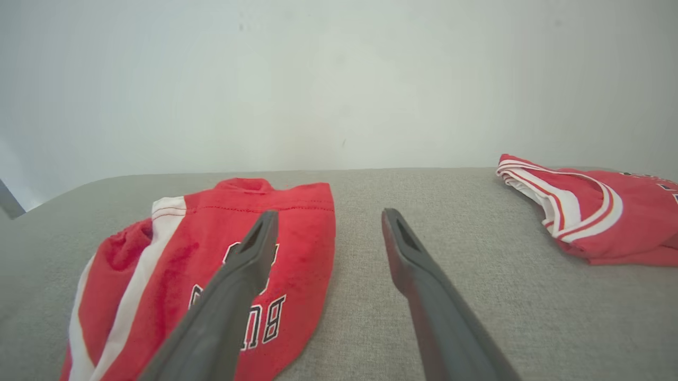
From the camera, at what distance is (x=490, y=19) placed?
435 mm

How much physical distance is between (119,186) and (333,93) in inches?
17.06

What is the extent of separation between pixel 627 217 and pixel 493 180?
0.154 m

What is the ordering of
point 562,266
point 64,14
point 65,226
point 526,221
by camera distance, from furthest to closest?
point 64,14
point 65,226
point 526,221
point 562,266

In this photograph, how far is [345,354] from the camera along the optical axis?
17.2cm

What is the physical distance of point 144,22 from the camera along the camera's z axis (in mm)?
532

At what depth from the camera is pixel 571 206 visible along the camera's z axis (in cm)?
23.4

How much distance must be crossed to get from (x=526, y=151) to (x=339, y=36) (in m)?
0.437

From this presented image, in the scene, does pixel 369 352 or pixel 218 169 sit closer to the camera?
pixel 369 352

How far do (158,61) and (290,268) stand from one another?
0.660 meters

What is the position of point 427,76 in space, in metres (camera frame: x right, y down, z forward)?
(0.164, -0.252, 0.495)

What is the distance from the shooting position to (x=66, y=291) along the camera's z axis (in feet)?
0.773

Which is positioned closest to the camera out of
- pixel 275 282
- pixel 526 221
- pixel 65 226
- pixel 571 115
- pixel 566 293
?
pixel 275 282

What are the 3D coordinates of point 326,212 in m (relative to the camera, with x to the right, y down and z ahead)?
(-0.010, 0.003, 0.181)

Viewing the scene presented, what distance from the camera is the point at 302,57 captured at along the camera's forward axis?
516 millimetres

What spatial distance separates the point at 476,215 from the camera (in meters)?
0.282

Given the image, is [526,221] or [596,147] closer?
[526,221]

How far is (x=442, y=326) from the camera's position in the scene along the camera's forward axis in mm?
64

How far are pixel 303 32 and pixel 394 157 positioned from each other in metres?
0.309

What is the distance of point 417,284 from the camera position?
7.6 cm

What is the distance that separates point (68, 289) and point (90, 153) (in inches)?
28.38

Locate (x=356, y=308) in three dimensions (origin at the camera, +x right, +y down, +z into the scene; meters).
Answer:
(0.011, 0.077, 0.199)

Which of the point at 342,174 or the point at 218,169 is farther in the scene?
the point at 218,169
